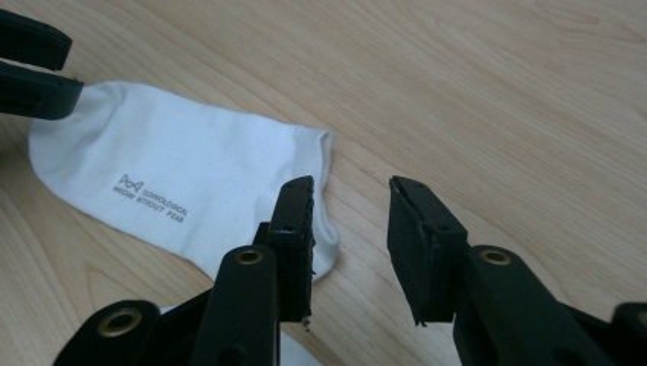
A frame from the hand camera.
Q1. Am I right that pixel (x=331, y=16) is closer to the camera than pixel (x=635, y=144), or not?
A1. No

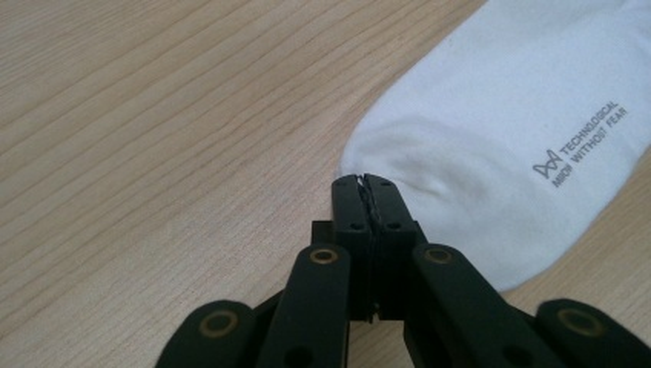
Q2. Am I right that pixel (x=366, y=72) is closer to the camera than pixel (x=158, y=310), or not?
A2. No

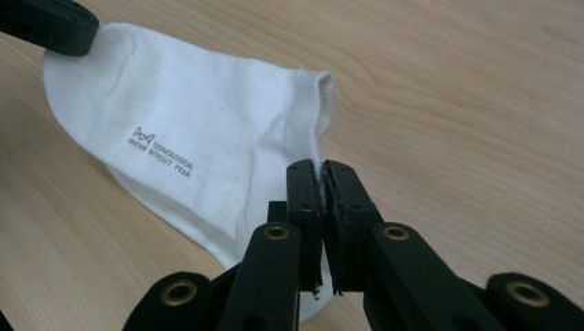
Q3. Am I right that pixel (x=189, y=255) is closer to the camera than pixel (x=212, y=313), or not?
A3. No

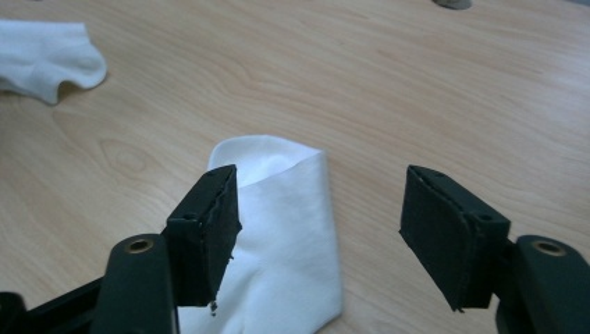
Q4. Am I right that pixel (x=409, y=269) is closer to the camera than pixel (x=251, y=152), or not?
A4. Yes

